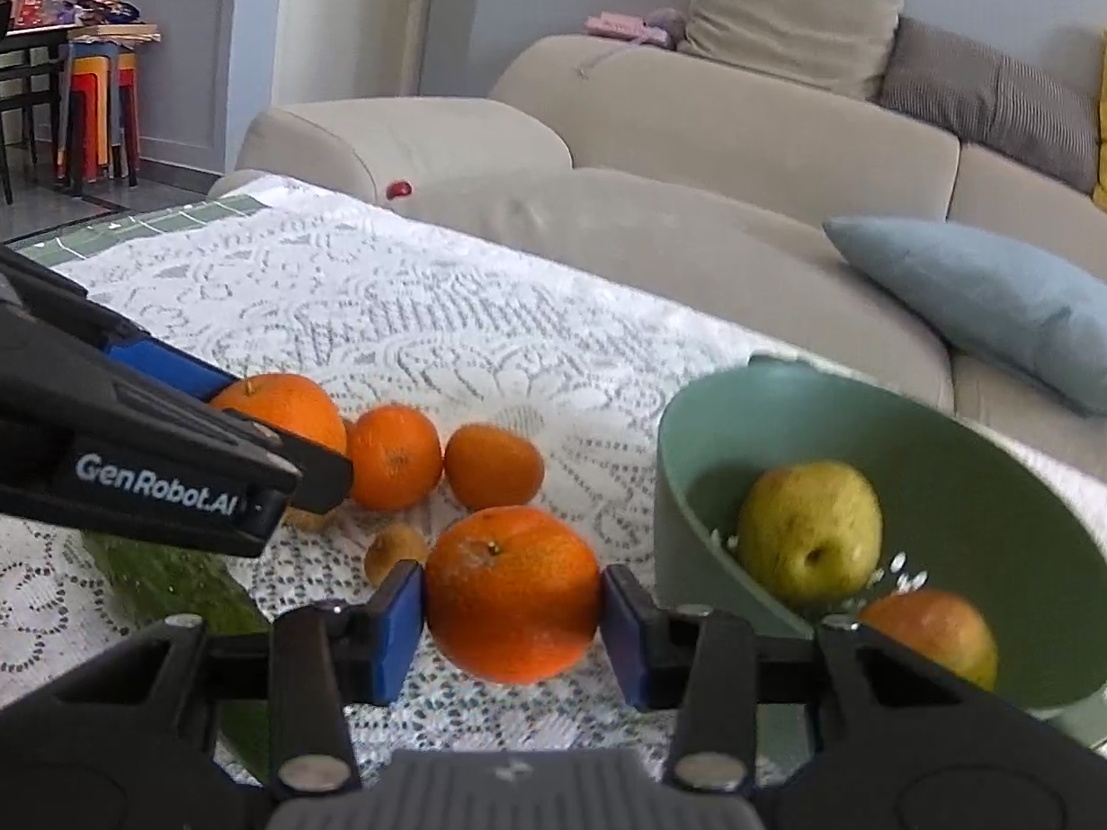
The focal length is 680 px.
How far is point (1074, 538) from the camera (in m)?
0.204
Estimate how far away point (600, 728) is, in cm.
20.8
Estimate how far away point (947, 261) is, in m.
0.639
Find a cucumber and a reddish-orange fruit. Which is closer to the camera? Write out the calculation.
Cucumber: at (156, 582), depth ≈ 19.0 cm
Reddish-orange fruit: at (512, 582), depth ≈ 13.1 cm
Compare the depths: 13.1 < 19.0
Answer: reddish-orange fruit
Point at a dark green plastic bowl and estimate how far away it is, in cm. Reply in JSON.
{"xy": [971, 517], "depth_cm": 25.6}
